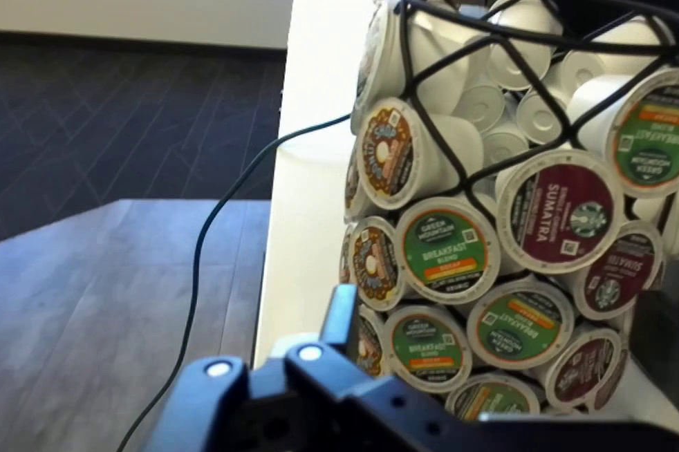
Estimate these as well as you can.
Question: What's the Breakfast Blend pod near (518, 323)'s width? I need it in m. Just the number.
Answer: 0.049

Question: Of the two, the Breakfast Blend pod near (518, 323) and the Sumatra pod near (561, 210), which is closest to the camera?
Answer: Sumatra pod

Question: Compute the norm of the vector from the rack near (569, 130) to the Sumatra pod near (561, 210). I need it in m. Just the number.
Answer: 0.031

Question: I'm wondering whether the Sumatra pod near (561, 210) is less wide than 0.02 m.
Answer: Nope

